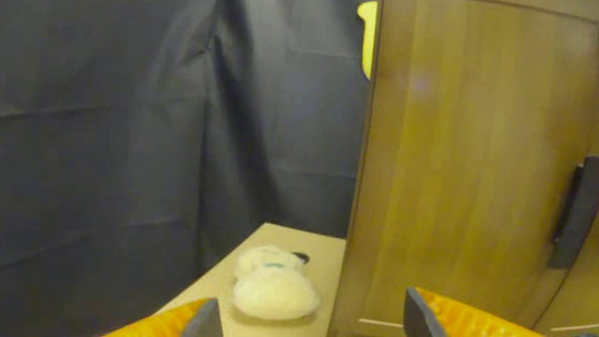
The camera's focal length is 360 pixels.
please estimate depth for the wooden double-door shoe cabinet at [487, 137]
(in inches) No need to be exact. 12 inches.
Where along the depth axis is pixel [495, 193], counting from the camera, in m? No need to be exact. 0.31 metres.
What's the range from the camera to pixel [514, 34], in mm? 258 millimetres.
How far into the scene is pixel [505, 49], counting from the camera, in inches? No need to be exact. 10 inches.
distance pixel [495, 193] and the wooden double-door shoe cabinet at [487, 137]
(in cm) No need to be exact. 7 centimetres.
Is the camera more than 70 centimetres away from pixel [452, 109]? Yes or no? No.
